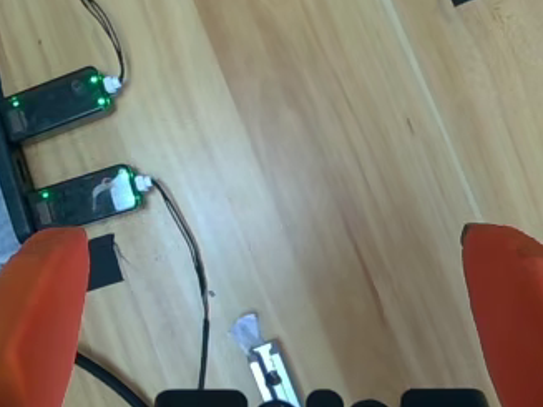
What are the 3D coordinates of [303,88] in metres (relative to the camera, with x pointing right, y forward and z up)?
(0.016, 0.328, 0.057)

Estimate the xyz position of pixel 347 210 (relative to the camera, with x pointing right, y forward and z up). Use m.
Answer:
(0.038, 0.324, -0.003)

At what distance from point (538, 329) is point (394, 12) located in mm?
246

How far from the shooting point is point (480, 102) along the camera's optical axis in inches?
12.71

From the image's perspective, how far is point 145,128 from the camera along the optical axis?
0.331 m

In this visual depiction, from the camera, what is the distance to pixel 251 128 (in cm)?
32.8

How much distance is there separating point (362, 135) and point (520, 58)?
0.280ft

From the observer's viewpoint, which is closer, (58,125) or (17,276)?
(17,276)

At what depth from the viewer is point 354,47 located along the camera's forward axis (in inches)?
12.89

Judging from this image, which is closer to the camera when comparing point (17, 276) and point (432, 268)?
point (17, 276)

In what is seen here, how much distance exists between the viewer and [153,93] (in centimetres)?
33.1

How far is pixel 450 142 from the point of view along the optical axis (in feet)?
1.058

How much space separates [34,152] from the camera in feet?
1.093

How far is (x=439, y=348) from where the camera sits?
1.043ft

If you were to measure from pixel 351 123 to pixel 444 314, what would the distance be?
10.4 centimetres

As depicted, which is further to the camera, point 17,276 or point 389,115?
point 389,115

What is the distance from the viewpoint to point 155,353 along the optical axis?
1.067ft

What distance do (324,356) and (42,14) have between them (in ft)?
0.747

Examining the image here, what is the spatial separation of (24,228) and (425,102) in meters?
0.206

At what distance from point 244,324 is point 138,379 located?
61 mm

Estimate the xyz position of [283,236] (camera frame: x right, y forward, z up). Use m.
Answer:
(0.006, 0.325, -0.017)
